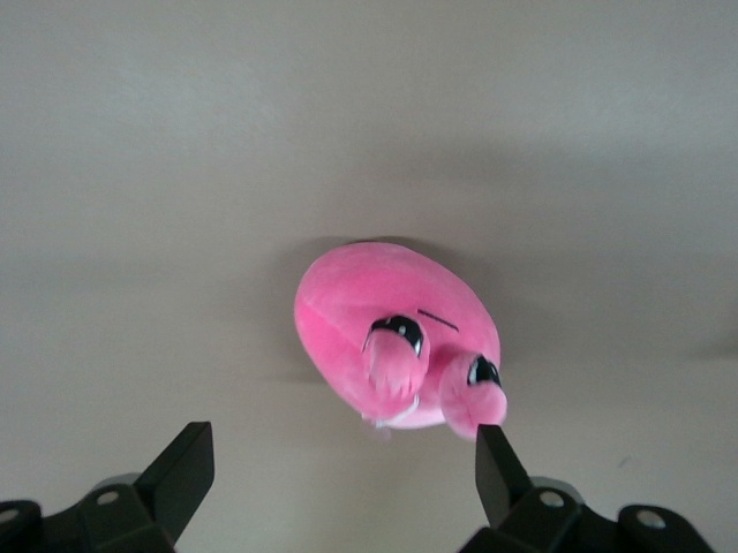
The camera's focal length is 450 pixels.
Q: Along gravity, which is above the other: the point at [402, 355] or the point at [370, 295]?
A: the point at [402, 355]
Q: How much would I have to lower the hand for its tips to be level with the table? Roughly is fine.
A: about 29 cm
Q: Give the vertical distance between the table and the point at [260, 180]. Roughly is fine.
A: about 0 cm
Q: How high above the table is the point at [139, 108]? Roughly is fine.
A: about 0 cm
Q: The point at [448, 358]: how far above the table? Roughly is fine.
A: about 15 cm
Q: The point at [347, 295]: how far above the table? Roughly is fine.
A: about 12 cm
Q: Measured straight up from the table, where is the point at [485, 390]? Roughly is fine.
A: about 19 cm
